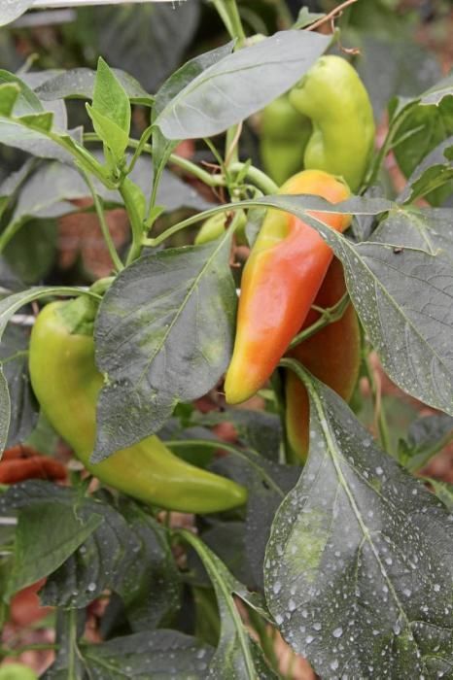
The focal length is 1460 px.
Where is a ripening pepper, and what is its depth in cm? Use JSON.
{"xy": [281, 285], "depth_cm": 72.1}
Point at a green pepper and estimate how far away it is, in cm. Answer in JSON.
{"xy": [78, 418], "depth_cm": 78.3}
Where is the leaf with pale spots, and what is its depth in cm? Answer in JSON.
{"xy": [161, 339], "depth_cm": 70.8}
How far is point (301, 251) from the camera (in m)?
0.73
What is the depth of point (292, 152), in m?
0.90
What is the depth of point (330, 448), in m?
0.73
